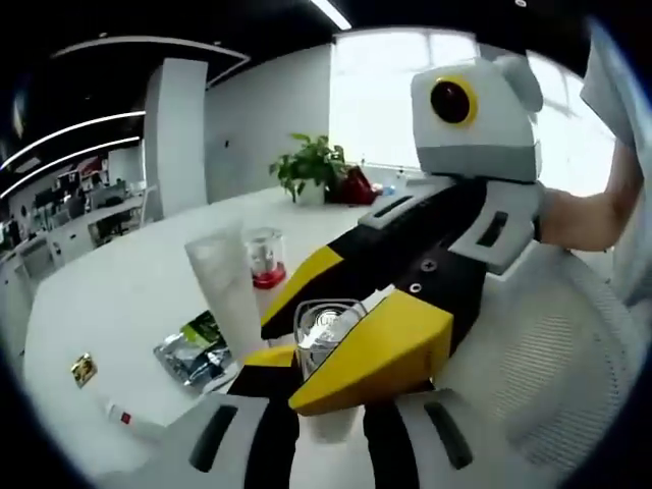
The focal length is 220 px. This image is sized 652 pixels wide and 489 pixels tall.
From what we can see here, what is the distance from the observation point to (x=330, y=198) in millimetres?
1071

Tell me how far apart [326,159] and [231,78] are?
3.125m

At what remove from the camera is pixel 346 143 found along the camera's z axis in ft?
7.430

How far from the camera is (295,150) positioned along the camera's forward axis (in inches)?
98.76

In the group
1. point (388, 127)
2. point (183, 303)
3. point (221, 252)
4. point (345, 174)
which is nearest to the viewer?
point (221, 252)

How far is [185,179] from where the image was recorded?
7.529 ft

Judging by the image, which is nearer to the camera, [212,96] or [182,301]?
[182,301]

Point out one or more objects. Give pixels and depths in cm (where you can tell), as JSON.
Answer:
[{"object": "thin white tube", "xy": [127, 420]}, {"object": "small gold packet", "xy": [85, 369]}, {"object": "white table", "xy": [112, 285]}, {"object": "potted plant", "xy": [311, 169], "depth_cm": 90.3}, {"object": "red-collared bottle", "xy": [265, 260], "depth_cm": 19.8}, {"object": "clear glass bottle", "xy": [323, 335]}]

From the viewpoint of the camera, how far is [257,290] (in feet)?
0.638

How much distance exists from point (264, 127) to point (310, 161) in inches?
86.47

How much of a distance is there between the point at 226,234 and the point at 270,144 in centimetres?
287.7

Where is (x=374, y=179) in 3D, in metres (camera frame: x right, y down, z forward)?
(0.481, -0.702, 2.236)

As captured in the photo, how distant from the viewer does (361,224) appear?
0.350ft

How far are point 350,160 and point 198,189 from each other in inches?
81.90

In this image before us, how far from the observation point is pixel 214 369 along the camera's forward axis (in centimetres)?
21.1

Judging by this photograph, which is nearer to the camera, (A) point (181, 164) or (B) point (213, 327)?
(B) point (213, 327)

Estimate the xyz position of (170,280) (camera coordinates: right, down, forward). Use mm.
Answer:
(-368, 84, 394)

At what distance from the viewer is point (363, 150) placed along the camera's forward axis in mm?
2230
